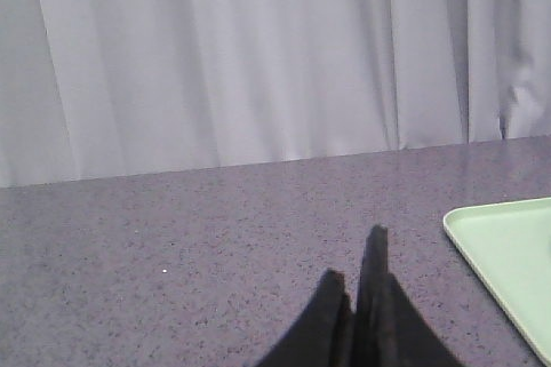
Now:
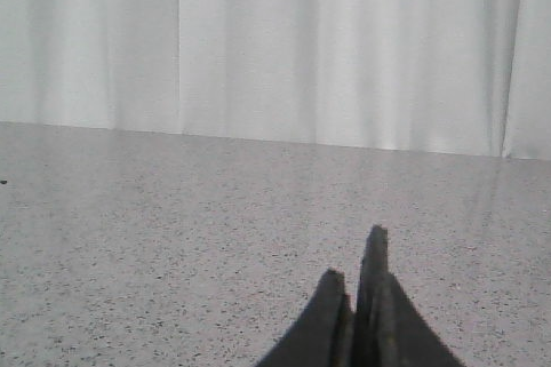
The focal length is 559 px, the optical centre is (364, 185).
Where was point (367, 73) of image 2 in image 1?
[258, 91]
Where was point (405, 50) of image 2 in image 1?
[291, 64]
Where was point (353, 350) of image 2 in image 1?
on the gripper
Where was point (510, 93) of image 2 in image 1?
[397, 90]
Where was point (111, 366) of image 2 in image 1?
out of view
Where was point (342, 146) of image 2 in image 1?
[246, 164]
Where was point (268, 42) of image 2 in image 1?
[151, 76]
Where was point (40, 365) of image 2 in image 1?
out of view
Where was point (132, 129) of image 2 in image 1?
[27, 181]
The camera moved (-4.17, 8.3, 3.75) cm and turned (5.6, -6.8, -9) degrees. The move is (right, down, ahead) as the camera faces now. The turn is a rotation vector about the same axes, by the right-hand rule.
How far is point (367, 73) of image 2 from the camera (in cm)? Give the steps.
Same point in image 1: (258, 91)
Lens distortion: small
Without the rotation = (258, 91) rotated by (-5.6, 6.8, 9) degrees = (337, 137)
Shift in y = 137 - 73 = 64 px
Pixels from centre = 137 - 185 = -48 px
Depth = (focal length × move down - pixels from centre × move ahead) / shift = (559 × 8.3 - (-48) × 3.75) / 64 = (4639.7 - (-180)) / 64 = 4819.7 / 64 = 75.3 cm
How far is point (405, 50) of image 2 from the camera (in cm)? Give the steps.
Same point in image 1: (291, 64)
Lens distortion: small
Without the rotation = (291, 64) rotated by (-5.6, 6.8, 9) degrees = (373, 116)
Shift in y = 116 - 50 = 66 px
Pixels from centre = 116 - 185 = -69 px
Depth = (focal length × move down - pixels from centre × move ahead) / shift = (559 × 8.3 - (-69) × 3.75) / 66 = (4639.7 - (-258.75)) / 66 = 4898.45 / 66 = 74.2 cm
